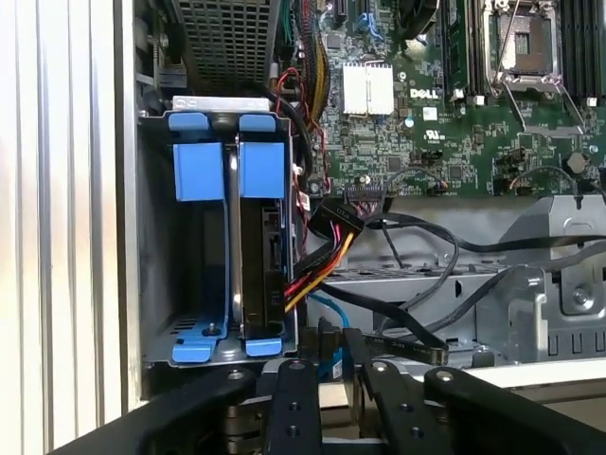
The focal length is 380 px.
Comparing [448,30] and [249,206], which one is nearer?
[249,206]

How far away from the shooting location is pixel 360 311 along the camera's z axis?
23.7 cm

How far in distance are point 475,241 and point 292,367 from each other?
29.1 centimetres

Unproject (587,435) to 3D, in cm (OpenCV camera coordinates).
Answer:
(6.0, 4.3, 7.8)

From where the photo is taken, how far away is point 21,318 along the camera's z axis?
30.4 cm

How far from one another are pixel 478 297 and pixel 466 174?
0.146 metres

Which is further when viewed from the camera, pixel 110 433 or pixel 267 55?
pixel 267 55

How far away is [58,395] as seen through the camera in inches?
12.12

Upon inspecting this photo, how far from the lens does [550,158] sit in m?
0.352

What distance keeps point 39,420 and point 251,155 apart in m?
0.302

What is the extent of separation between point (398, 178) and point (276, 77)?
135 mm

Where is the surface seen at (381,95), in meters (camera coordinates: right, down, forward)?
(0.066, -0.117, 0.320)

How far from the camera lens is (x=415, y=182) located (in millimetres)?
331

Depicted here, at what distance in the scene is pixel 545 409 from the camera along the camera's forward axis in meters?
0.089

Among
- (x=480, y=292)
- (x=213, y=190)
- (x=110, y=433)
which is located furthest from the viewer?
(x=480, y=292)

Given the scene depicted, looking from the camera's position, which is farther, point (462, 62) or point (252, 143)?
point (462, 62)

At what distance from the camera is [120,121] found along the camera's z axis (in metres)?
0.157

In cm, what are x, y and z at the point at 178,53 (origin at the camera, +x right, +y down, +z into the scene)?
(-6.8, -9.6, 20.0)

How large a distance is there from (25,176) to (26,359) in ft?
0.494

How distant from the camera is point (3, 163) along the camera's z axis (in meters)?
0.302

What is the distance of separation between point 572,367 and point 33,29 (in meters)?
0.443

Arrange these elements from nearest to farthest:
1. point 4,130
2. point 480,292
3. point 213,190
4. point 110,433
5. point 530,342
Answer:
point 110,433
point 213,190
point 530,342
point 480,292
point 4,130

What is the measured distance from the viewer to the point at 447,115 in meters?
0.336
